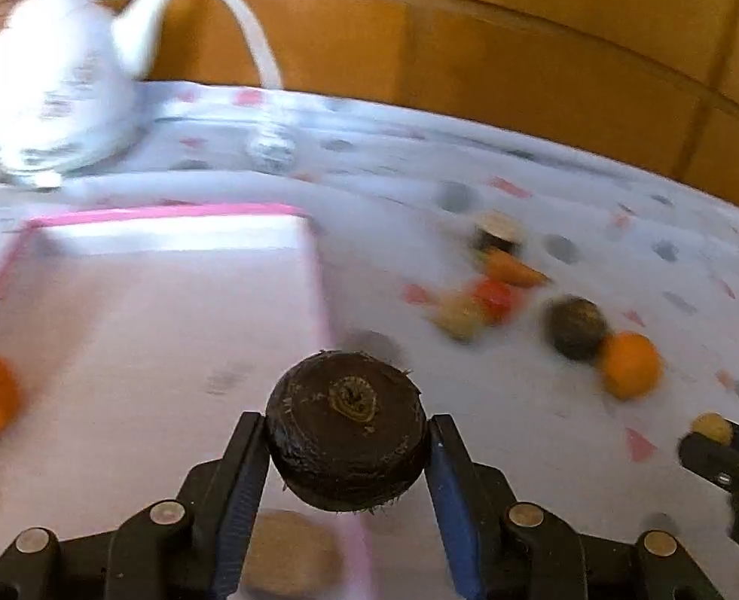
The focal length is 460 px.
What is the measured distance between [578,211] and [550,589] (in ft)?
1.259

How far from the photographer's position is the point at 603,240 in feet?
1.274

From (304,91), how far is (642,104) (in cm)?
41.2

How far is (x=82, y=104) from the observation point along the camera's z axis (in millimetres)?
306

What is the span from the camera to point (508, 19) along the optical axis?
0.417 m

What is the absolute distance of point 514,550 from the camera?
0.234ft

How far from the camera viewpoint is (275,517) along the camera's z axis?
0.477 feet

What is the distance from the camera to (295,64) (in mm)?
451

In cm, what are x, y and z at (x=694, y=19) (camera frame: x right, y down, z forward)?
(40.2, -33.9, 38.0)

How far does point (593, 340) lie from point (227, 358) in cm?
21.6

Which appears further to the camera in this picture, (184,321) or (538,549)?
(184,321)

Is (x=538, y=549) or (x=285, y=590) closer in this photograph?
(x=538, y=549)

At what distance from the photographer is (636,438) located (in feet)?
0.760

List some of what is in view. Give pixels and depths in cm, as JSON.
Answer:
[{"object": "dark round fruit", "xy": [343, 437], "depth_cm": 10.3}, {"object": "tan disc", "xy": [285, 561], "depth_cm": 13.3}, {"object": "pink-rimmed tray", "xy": [9, 268], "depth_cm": 21.7}]

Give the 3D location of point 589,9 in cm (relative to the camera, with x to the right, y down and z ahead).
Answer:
(24.8, -32.0, 39.6)

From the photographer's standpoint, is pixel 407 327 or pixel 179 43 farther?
pixel 179 43

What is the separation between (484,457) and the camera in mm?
209

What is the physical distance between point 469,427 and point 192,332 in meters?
0.152
